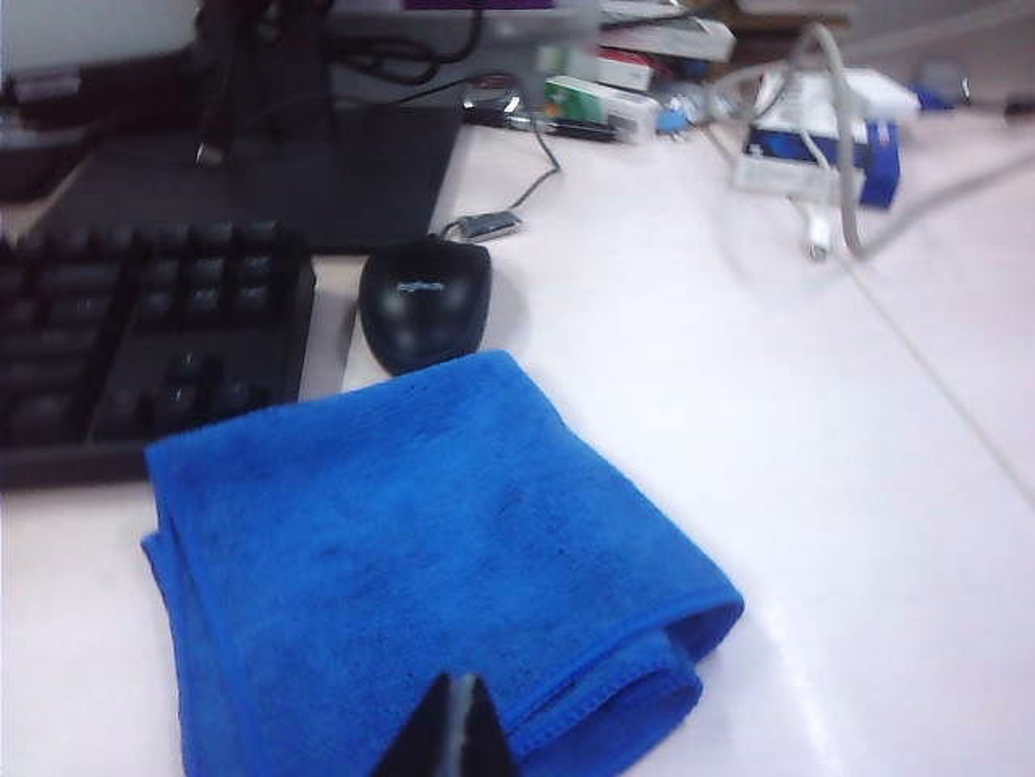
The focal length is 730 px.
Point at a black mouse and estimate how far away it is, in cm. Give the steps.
Position in the image: (422, 300)
Opposite edges: (360, 320), (490, 286)
Span in the image = √((490 - 360)² + (320 - 286)²) = 134 px
True span ≈ 6.0 cm
Distance from the camera = focal length × true span / span in the image = 730 × 6.0 / 134 = 32.7 cm
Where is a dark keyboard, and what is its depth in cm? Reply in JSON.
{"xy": [147, 340], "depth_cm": 29.7}
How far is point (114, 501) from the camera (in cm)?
26.8
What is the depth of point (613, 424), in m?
0.302
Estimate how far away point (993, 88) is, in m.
0.611
